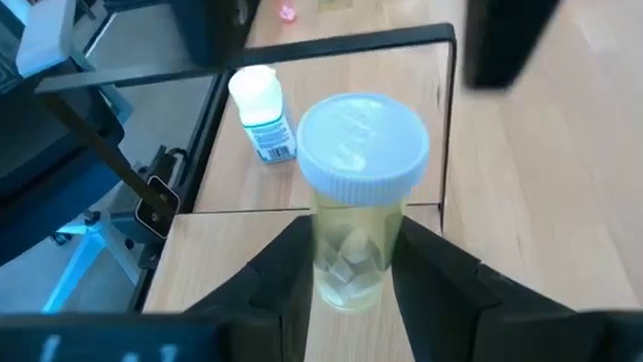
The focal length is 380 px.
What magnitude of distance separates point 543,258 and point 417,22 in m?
0.301

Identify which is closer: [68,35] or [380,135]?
[380,135]

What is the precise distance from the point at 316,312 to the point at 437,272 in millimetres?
165

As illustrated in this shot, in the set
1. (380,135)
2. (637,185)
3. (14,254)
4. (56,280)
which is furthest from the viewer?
(56,280)

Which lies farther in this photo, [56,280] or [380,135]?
[56,280]

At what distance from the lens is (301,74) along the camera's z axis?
428 millimetres

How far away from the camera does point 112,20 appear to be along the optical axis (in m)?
2.412

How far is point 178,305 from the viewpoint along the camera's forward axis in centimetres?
25.0

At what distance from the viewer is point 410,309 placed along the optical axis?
90 millimetres

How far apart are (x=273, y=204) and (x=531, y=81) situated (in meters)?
0.266

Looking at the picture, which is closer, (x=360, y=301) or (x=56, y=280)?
(x=360, y=301)

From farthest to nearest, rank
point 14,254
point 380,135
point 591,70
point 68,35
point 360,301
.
1. point 14,254
2. point 68,35
3. point 591,70
4. point 360,301
5. point 380,135

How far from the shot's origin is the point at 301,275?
7.5cm

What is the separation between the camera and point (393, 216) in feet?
0.283

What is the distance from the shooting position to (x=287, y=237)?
89mm

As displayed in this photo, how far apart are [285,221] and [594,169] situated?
0.784 ft

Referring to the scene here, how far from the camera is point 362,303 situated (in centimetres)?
11.0

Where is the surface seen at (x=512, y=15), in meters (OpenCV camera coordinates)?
(0.035, -0.030, 0.066)

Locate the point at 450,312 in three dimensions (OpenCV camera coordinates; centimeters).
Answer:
(2.4, 2.4, 6.9)

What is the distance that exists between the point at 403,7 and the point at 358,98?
0.431m

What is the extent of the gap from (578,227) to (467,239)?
2.98 inches

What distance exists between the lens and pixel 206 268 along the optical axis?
25.9 centimetres

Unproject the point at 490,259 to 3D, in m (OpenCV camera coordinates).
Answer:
(0.119, 0.055, 0.266)
